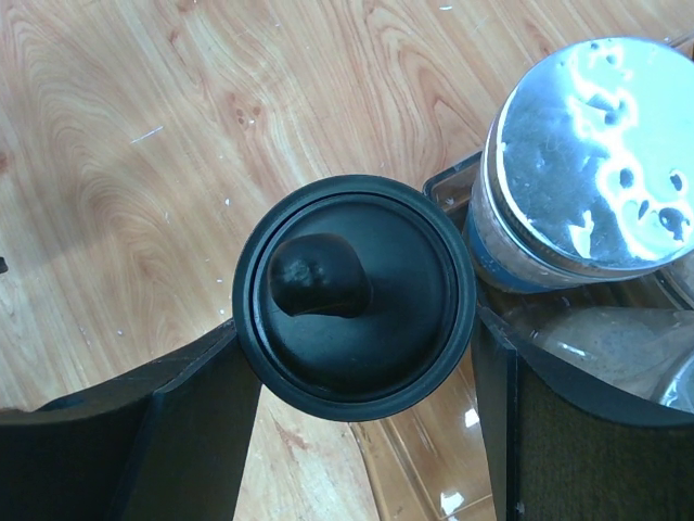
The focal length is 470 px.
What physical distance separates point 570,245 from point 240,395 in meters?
0.088

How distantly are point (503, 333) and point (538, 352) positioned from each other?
1.3cm

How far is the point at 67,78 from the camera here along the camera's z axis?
32.0cm

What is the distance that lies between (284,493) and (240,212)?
6.43 inches

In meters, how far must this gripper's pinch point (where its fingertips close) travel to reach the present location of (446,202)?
0.077

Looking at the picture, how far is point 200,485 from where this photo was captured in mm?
97

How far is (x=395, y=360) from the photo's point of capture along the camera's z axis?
0.112 metres

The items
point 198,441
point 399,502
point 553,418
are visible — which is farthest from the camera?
point 399,502

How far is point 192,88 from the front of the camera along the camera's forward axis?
0.986 feet

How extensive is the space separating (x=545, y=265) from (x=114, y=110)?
29.6cm

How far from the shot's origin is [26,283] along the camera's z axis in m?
0.311

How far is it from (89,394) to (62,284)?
257 mm

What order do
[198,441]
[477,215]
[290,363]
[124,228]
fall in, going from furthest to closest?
[124,228] > [477,215] > [290,363] > [198,441]

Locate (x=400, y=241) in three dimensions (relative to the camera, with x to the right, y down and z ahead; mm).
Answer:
(13, -5, 114)

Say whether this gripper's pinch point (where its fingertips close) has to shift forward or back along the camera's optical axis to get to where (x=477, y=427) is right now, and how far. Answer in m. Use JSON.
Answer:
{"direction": "forward", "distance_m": 0.098}

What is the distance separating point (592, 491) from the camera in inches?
2.30

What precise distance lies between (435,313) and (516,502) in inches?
1.71

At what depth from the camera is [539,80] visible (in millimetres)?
107

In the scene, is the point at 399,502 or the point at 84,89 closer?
the point at 399,502

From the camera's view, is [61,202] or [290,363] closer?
[290,363]

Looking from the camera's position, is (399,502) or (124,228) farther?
(124,228)

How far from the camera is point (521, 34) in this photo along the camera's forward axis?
0.262 meters

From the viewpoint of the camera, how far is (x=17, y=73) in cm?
32.8

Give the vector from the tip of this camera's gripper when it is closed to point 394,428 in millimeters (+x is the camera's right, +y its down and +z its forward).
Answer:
(19, 74, 107)

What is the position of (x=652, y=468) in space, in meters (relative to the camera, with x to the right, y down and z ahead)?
(0.033, 0.023, 0.048)

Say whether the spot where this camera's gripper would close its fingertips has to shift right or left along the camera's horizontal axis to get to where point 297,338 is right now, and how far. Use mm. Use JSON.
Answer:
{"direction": "left", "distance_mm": 19}

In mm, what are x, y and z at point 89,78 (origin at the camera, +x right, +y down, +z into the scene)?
(-167, -119, 317)
